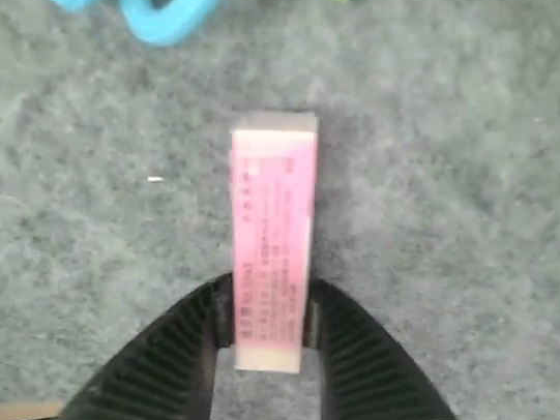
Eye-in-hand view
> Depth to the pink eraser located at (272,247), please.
102 millimeters
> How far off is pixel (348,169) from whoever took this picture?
106 millimeters
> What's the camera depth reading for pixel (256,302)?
111 millimeters
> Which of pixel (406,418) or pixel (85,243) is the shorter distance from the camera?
Pixel (406,418)
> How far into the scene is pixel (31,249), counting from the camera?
118 millimeters
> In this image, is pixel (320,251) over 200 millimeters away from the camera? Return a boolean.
False
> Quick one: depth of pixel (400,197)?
108 millimeters
